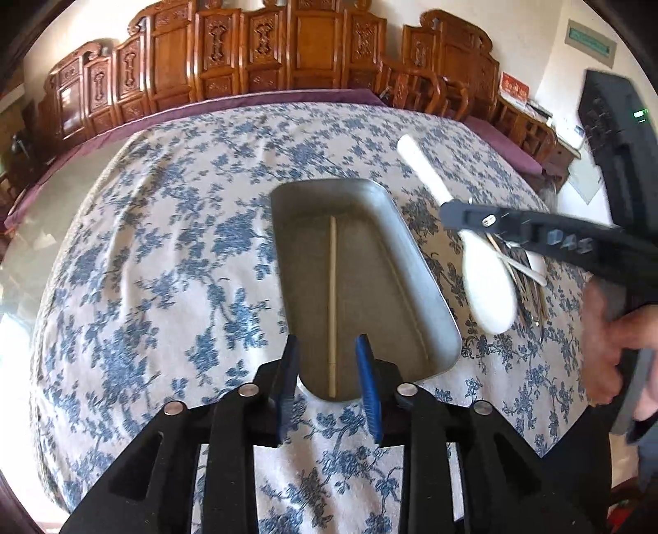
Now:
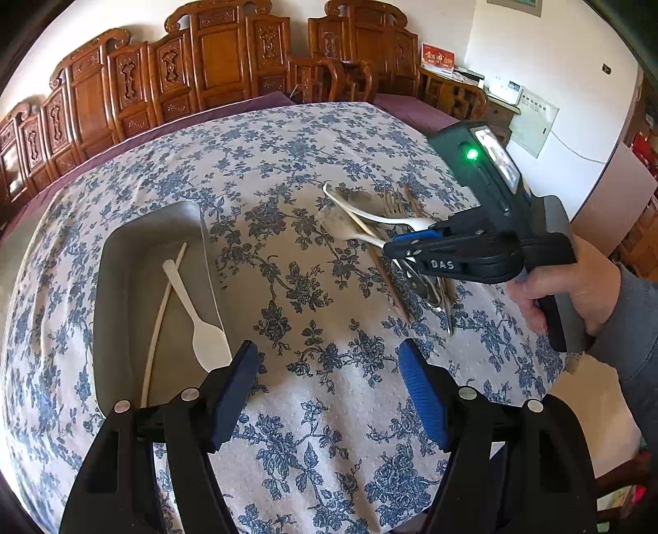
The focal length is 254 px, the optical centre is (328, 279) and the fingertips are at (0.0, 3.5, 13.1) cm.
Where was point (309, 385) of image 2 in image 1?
[471, 365]
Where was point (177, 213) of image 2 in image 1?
[354, 189]
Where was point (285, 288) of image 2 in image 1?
[449, 283]
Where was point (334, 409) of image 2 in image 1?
[485, 386]
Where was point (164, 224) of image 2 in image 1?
[331, 193]
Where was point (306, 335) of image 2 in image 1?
[468, 325]
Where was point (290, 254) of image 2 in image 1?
[447, 255]
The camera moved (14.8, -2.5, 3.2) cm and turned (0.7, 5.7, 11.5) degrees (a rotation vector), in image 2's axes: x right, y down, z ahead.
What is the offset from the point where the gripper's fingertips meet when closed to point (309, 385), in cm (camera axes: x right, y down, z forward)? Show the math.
Same point in image 1: (471, 365)
Lens distortion: too large to triangulate
Estimated depth ≈ 19.0 cm
Right of the camera ≈ -1.5 cm
Down from the camera ≈ 8.5 cm
From the fingertips = (right, down, depth) - fingertips = (-1.5, 8.5, 19.0) - (0.0, 3.5, 13.1) = (-1.5, 5.0, 5.9) cm
Would closing now pinch that exact spot? no
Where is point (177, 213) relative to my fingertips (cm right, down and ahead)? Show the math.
Same point in image 1: (354, 189)
Lens distortion: too large to triangulate
Estimated depth ≈ 23.7 cm
Right of the camera ≈ -16.6 cm
Down from the camera ≈ -7.3 cm
From the fingertips = (right, down, depth) - fingertips = (-16.6, -7.3, 23.7) - (0.0, 3.5, 13.1) = (-16.6, -10.8, 10.6) cm
Would closing now pinch that exact spot? no
